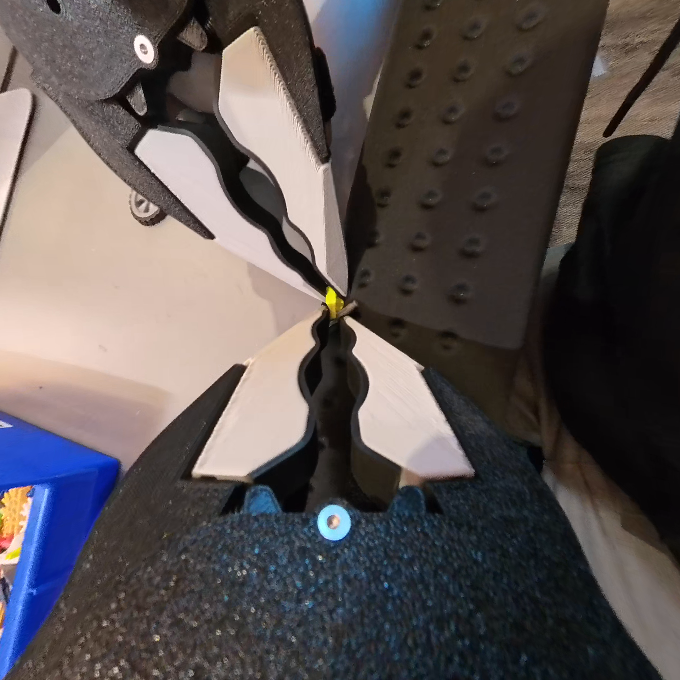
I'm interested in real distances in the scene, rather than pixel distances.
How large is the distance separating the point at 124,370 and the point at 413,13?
0.984ft

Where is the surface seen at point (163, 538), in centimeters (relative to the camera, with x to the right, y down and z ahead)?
(-3.3, 3.6, 5.2)

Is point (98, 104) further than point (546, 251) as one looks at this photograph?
No

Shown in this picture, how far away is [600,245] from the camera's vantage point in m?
0.186

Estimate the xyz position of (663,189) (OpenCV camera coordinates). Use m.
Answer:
(0.152, -0.071, 0.134)

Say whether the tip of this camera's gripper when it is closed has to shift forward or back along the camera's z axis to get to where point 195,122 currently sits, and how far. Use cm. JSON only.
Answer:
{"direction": "back", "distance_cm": 3.9}

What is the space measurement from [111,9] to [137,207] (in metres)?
0.188

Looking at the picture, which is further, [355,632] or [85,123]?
[85,123]

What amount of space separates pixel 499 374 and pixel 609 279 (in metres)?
0.119

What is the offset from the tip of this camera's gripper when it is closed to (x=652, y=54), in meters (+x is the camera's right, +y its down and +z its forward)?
(0.878, -0.785, 0.649)

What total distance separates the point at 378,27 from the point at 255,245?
0.580 ft

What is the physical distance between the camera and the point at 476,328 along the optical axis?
4.95 inches

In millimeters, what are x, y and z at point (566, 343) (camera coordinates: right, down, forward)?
(173, 3, 218)

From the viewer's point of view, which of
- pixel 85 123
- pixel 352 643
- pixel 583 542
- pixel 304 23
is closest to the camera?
pixel 352 643

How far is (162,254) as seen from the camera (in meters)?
0.228

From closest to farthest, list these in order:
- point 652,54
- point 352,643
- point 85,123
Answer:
point 352,643 < point 85,123 < point 652,54

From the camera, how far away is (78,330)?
0.253m

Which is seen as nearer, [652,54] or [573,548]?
[573,548]

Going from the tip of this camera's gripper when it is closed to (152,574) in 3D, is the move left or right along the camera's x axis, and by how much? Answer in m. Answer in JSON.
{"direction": "left", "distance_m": 0.030}

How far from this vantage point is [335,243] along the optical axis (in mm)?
131

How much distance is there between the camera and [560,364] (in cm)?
22.6

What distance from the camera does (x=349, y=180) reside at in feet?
0.584

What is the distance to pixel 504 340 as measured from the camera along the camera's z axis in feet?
0.400

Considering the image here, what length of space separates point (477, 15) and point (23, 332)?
433 mm

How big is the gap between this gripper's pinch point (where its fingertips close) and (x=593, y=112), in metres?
1.198

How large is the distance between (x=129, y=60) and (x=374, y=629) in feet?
0.505

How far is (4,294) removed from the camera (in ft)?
0.991
